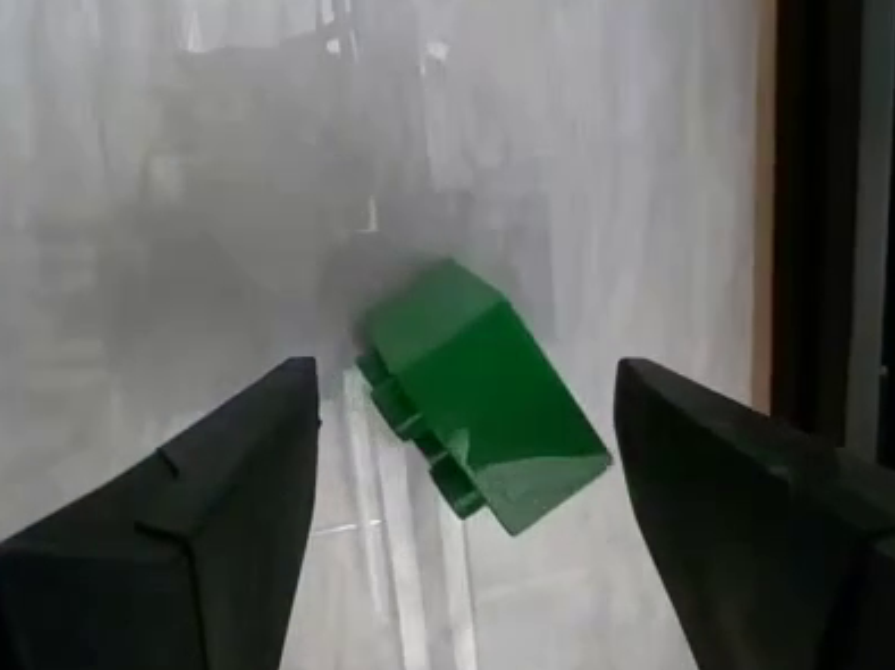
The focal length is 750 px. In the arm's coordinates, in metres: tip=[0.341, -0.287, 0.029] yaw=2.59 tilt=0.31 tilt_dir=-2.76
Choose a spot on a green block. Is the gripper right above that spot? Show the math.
Green block: pixel (478, 396)
Spot straight below the gripper: (462, 403)
Error right in the picture ~ 0.003 m
Error up in the picture ~ 0.002 m
Picture right, in the arm's axes = (cos(yaw), sin(yaw)) = (cos(2.59), sin(2.59)) = (-0.852, 0.524)
Picture up, in the arm's axes = (-sin(yaw), cos(yaw)) = (-0.524, -0.852)
Move = error right * picture right + error up * picture up = 0.003 * (-0.852, 0.524) + 0.002 * (-0.524, -0.852) = (-0.004, 0.000) m
Goal = tip + move = (0.341, -0.287) + (-0.004, 0.000) = (0.337, -0.287) m
Length of the move = sqrt((-0.004)**2 + 0.000**2) = 0.004 m
Lined up (within 0.02 m)? 0.004 < 0.02, so yes
